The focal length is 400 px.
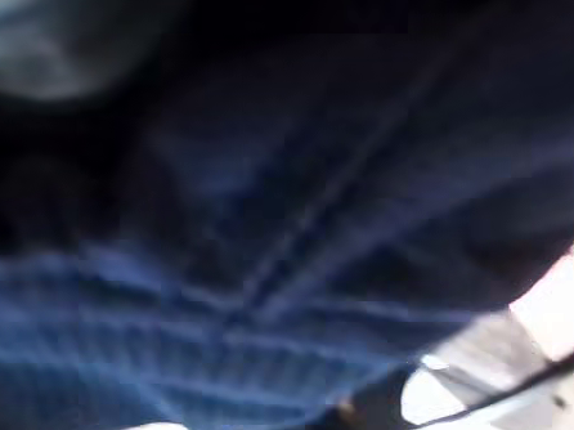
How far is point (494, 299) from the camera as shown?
8.5 centimetres

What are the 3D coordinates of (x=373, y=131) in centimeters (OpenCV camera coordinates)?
(1.4, -1.4, 7.0)

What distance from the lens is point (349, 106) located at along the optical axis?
0.229ft

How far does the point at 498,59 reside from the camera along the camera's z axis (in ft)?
0.228

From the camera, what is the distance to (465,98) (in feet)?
0.229

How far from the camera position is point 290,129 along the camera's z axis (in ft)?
0.232

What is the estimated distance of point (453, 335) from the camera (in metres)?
0.088

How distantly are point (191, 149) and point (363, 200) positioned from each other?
3.1cm

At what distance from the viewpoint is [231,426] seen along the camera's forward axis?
0.092m

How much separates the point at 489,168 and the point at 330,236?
27mm

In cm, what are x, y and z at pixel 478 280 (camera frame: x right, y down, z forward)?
(3.5, 1.2, 8.3)

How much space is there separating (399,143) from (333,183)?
12mm

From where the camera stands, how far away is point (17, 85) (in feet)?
0.207

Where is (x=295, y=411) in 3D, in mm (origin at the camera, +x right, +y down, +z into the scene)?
(1, 41, 89)

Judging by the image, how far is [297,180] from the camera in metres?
0.072

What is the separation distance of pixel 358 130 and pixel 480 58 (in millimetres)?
21

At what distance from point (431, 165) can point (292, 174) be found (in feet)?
0.074
